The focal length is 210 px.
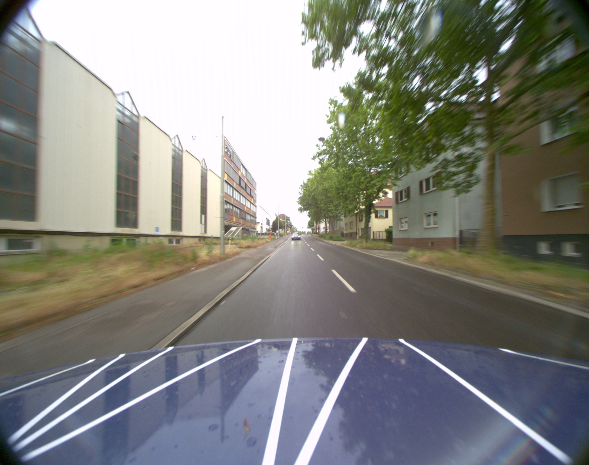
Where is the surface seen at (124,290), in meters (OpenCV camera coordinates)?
(-4.32, 1.40, 5.23)

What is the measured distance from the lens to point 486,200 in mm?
6893

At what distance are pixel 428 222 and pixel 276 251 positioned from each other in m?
13.9

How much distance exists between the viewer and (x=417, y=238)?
1997 centimetres

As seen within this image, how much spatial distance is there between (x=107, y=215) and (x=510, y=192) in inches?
910

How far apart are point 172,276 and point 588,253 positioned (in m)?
15.8

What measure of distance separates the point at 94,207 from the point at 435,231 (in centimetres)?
2398

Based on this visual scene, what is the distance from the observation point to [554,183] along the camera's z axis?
9.53m

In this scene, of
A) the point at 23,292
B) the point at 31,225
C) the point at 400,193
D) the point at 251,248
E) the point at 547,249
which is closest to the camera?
the point at 23,292

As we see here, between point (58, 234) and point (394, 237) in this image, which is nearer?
point (58, 234)

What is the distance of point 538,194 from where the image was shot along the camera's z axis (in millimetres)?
9842

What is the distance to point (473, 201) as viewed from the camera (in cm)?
1533

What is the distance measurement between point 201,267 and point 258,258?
4393 mm

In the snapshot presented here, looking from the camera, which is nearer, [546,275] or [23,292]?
[546,275]

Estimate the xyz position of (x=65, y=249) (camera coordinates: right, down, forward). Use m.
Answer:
(-11.62, 0.76, 10.45)

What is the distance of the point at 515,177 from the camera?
427 inches

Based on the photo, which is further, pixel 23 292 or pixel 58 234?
pixel 58 234

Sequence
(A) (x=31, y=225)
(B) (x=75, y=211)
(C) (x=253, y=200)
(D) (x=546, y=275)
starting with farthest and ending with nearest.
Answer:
(C) (x=253, y=200) > (B) (x=75, y=211) > (A) (x=31, y=225) > (D) (x=546, y=275)

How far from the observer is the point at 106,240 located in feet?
41.5

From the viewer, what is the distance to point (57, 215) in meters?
9.98

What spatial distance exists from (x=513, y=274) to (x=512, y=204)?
821 cm

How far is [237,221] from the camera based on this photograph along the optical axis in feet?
130

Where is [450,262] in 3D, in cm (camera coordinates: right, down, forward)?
(545, 97, 730)
